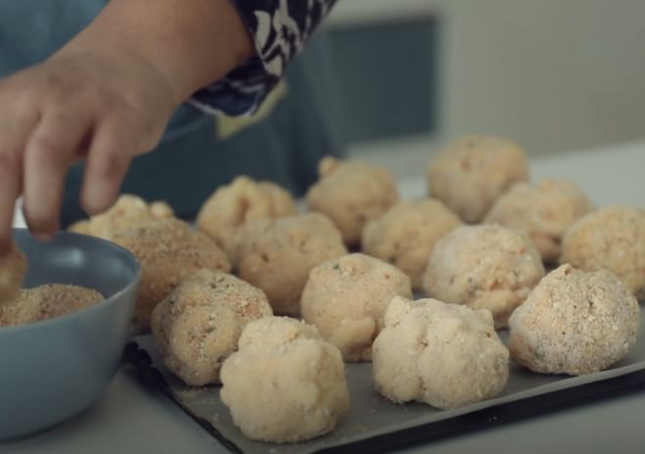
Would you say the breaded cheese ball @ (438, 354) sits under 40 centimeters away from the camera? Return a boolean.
false
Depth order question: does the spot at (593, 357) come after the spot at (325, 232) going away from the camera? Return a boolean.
false
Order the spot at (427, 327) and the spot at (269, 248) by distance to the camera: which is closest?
Should be the spot at (427, 327).
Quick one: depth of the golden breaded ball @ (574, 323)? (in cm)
Approximately 78.7 centimeters.
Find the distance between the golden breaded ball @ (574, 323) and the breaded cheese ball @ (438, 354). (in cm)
7.4 centimeters or so.
